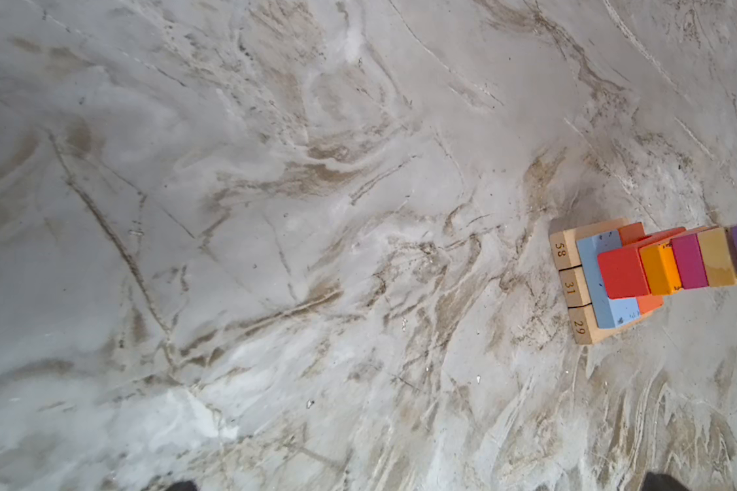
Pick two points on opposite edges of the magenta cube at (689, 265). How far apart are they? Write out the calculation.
Real size ≈ 2.9 cm
Opposite edges: (683, 236), (695, 288)
Apparent size = √((695 - 683)² + (288 - 236)²) = 53 px
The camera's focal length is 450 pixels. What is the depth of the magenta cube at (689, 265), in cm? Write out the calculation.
Distance = focal length × real size / apparent size = 450 × 2.9 / 53 = 24.6 cm
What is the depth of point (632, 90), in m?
0.408
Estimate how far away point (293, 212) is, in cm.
23.1
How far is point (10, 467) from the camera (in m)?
0.164
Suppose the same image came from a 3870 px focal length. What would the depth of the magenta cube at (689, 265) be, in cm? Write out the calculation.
Distance = focal length × real size / apparent size = 3870 × 2.9 / 53 = 211.8 cm
